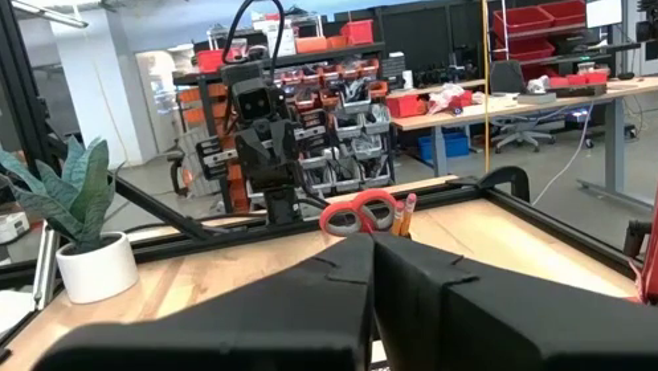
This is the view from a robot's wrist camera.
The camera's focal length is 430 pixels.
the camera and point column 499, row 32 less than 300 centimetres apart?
no
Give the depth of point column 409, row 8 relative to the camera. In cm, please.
The camera is 432 centimetres from point column 409, row 8.
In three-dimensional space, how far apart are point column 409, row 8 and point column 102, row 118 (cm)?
Estimated: 361 centimetres.
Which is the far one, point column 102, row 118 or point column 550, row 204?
Probably point column 102, row 118.
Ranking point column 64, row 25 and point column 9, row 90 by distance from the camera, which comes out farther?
Point column 64, row 25.
